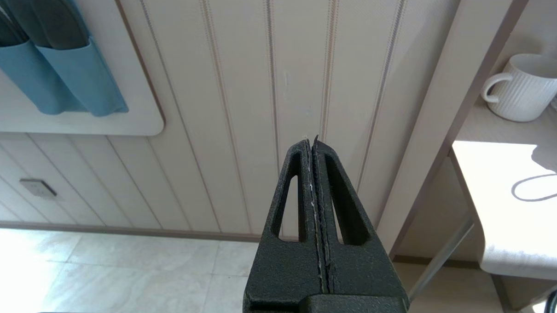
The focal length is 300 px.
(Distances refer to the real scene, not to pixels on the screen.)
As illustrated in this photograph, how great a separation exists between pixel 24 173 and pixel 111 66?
0.591 meters

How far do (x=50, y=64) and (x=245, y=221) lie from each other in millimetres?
668

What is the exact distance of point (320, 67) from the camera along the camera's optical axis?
1.927ft

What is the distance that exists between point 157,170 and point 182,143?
0.147 m

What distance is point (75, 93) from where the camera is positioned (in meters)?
0.615

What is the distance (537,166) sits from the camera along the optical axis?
43.8 centimetres

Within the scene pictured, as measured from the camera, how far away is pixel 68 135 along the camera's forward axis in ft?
2.537

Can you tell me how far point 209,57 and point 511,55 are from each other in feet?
1.826

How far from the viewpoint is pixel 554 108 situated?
0.526 metres

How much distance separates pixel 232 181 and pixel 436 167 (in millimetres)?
537

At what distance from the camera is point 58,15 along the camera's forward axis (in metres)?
0.507

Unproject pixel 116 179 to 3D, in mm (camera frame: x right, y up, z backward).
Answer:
(-483, -70, -890)

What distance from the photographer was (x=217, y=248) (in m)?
1.059

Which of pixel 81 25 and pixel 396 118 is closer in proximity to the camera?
pixel 81 25

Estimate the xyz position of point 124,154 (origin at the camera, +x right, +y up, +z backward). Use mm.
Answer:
(-413, 5, -807)

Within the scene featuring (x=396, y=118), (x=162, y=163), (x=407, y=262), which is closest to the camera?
(x=396, y=118)

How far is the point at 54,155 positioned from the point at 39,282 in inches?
21.18

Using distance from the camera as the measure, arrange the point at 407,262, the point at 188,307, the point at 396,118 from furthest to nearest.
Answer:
the point at 407,262
the point at 188,307
the point at 396,118

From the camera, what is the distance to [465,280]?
3.294 ft

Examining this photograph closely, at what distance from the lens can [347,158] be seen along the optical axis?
2.497ft

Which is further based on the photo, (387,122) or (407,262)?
(407,262)

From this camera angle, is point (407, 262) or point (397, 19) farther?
point (407, 262)

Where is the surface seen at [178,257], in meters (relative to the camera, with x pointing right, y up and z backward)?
(-0.351, -0.354, -1.043)
